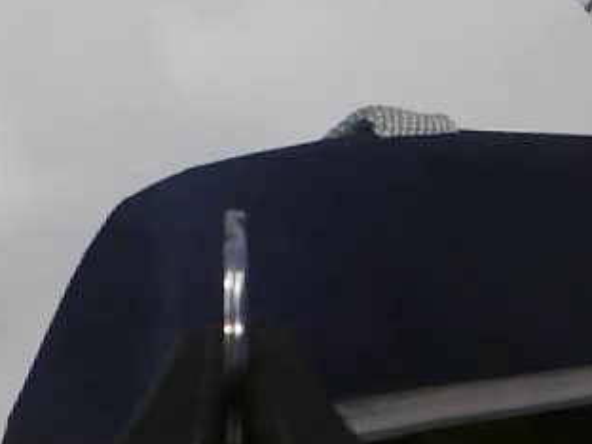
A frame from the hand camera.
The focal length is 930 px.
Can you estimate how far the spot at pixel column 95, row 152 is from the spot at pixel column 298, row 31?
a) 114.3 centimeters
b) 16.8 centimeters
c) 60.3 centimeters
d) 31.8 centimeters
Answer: b)
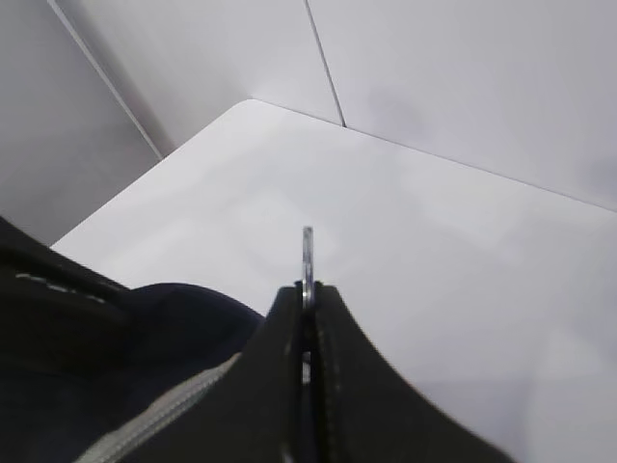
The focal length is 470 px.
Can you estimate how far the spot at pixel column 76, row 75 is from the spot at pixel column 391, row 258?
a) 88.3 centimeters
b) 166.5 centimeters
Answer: a)
